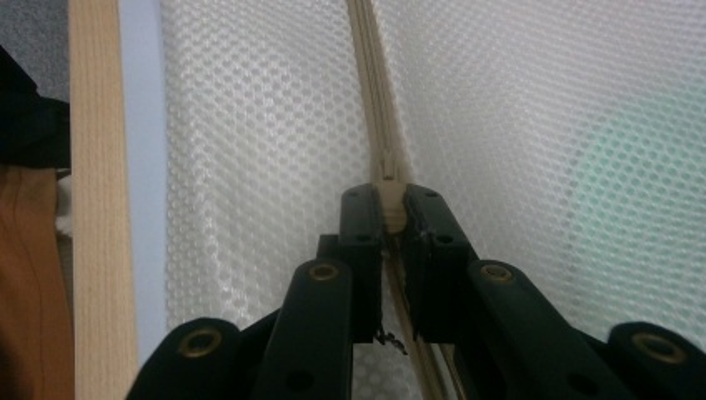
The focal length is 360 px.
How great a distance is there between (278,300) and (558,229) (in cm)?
10.1

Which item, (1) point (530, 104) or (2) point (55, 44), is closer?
(1) point (530, 104)

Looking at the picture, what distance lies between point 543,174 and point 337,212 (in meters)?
0.08

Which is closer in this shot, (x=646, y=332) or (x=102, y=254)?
(x=646, y=332)

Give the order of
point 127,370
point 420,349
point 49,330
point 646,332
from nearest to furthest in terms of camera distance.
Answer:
point 646,332 < point 420,349 < point 127,370 < point 49,330

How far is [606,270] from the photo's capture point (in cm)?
12.6

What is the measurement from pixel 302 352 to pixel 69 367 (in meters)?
0.17

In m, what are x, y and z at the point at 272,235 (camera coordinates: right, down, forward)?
(-0.023, 0.010, 0.103)

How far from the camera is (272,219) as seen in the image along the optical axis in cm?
10.2

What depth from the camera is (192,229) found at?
11.9 cm

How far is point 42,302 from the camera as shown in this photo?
167 mm

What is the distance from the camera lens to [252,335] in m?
0.06

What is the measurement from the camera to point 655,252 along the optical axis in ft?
0.42

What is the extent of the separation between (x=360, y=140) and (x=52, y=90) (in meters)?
0.96

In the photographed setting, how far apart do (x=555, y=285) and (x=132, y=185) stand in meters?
0.14

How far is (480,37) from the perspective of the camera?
149mm

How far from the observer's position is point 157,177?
131mm

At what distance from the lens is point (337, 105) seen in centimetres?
11.7

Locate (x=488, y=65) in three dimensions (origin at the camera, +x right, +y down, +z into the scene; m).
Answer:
(0.055, -0.054, 0.146)

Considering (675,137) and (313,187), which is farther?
(675,137)

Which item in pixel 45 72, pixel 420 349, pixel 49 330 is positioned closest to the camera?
pixel 420 349

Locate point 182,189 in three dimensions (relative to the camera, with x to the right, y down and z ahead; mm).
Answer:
(-58, -4, 122)

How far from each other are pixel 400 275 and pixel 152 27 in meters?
0.13
